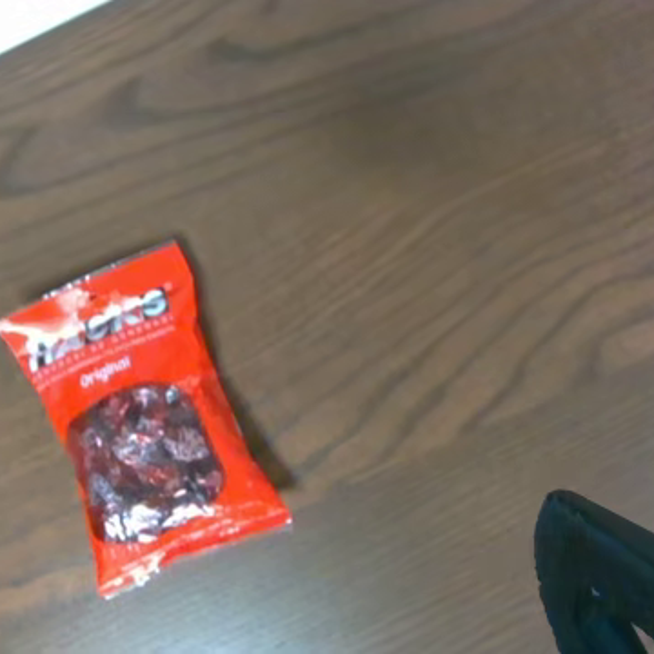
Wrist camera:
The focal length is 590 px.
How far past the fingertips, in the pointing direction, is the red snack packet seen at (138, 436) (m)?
Looking down the gripper's axis, the fingertips are behind the red snack packet seen at (138, 436) by 0.187 meters.

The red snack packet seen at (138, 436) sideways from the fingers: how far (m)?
The left-right offset of the red snack packet seen at (138, 436) with respect to the end effector is 0.054 meters left.

